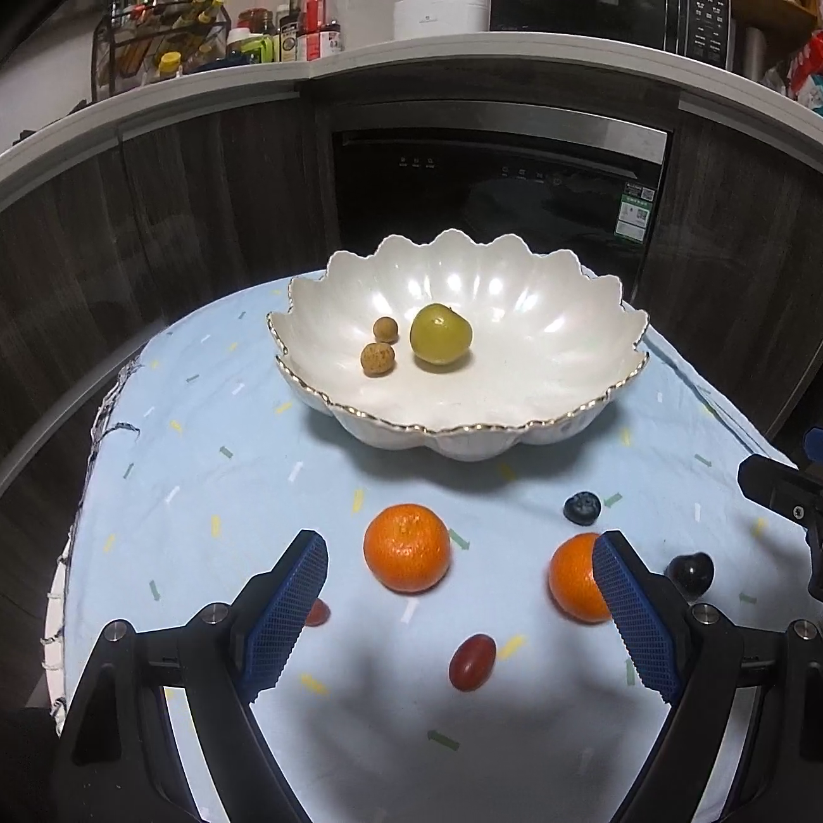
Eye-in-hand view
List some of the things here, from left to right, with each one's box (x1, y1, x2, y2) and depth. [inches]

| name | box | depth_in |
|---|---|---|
| white scalloped bowl | [267, 230, 648, 461] | 13.1 |
| dark cherry | [305, 598, 330, 627] | 6.7 |
| black oven | [332, 101, 669, 299] | 17.5 |
| brown longan fruit | [360, 342, 395, 377] | 11.4 |
| brown longan fruit | [373, 317, 399, 344] | 12.5 |
| green jujube fruit | [410, 303, 473, 366] | 11.1 |
| dark cherry | [449, 634, 496, 691] | 6.0 |
| blueberry | [563, 491, 601, 526] | 8.5 |
| blueberry | [665, 552, 715, 601] | 6.8 |

